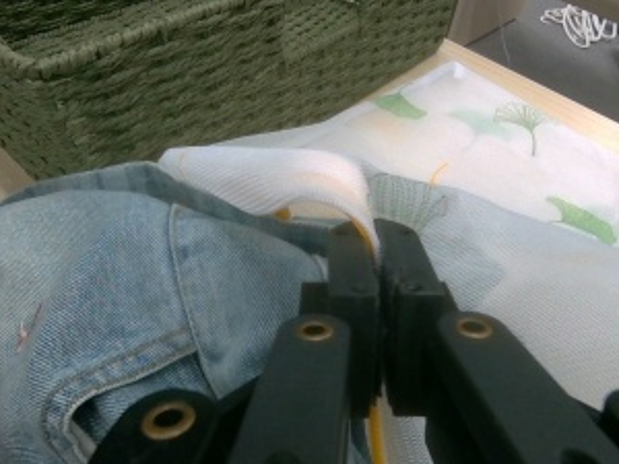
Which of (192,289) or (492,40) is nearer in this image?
(192,289)

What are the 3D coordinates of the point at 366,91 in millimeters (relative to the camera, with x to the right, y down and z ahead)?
(49, -122, 386)

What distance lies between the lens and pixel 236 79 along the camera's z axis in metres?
0.267

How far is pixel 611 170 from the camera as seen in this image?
0.351 m

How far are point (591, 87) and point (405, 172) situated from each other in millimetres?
1755

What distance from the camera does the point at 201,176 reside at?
14.3 cm

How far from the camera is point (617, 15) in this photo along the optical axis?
1.257m

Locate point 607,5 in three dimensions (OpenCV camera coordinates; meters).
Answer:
(0.870, -0.663, 1.257)

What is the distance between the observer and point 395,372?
0.081m

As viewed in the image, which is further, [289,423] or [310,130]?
[310,130]

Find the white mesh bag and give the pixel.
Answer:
(549, 279)

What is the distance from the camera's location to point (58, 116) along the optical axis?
0.201m

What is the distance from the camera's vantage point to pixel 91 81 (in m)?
0.203

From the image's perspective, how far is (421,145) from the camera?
0.353 meters

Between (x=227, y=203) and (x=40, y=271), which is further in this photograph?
(x=227, y=203)

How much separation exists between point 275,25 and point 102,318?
0.220m

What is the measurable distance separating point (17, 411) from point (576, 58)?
219.5 cm

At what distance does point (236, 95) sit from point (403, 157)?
0.137m
